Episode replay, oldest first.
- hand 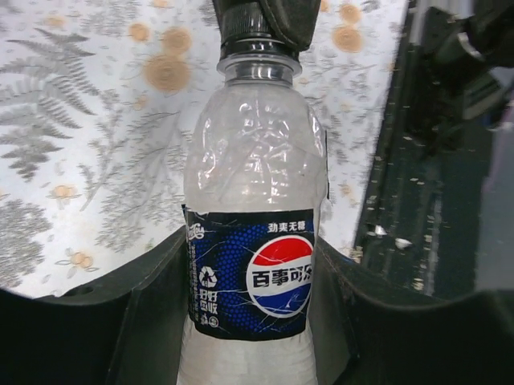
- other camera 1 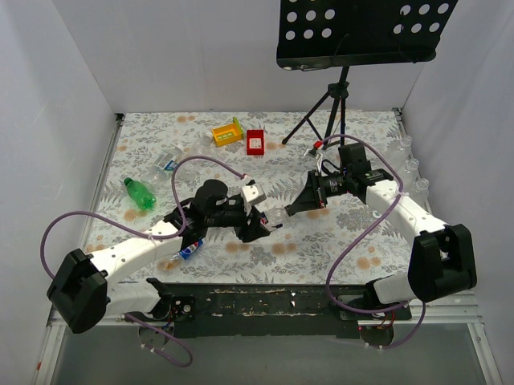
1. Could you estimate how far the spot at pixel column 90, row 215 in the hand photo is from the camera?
~270 mm.
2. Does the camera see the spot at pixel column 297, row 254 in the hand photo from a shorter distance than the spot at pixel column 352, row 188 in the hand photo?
Yes.
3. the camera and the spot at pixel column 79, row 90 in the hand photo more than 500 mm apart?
No.
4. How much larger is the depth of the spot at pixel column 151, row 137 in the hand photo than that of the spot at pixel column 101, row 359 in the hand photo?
~237 mm.
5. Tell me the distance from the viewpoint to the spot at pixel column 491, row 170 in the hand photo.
~370 mm.
